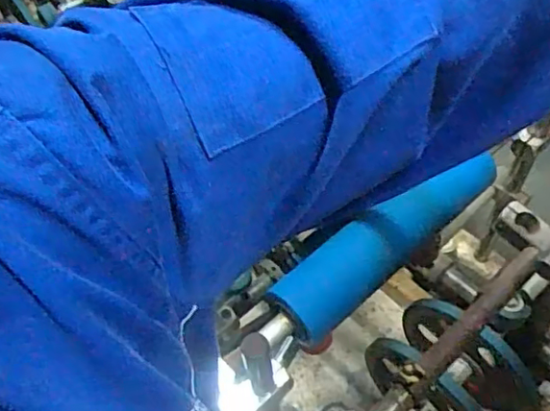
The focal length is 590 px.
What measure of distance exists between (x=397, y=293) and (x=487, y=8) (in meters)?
0.775

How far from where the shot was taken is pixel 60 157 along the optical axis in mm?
219

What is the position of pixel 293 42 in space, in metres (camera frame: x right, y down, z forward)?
(0.008, -0.073, 0.262)

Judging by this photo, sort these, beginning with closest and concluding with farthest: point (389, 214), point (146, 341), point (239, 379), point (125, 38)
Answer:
1. point (125, 38)
2. point (146, 341)
3. point (239, 379)
4. point (389, 214)

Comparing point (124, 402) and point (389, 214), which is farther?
point (389, 214)

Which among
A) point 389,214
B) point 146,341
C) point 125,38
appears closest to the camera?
point 125,38

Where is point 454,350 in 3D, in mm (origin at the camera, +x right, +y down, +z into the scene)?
(173, 141, 566)

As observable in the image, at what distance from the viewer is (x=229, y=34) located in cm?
25.9

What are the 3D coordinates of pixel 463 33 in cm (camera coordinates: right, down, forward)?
(8.7, -8.0, 27.1)

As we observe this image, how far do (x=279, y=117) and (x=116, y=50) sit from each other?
0.075 metres

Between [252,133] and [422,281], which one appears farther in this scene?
[422,281]

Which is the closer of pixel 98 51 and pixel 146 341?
pixel 98 51

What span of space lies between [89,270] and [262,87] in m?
0.106

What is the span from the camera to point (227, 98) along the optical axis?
0.254m

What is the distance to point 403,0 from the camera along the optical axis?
0.851 feet

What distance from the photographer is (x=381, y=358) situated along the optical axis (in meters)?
0.750

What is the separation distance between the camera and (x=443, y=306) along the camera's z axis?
2.480 feet

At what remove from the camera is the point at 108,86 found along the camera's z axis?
0.755 ft

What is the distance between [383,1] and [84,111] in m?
0.136

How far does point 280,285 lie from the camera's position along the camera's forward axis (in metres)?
0.627

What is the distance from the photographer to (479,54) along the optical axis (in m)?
0.282

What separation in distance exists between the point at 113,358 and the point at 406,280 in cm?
79.7

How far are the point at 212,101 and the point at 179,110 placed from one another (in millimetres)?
15
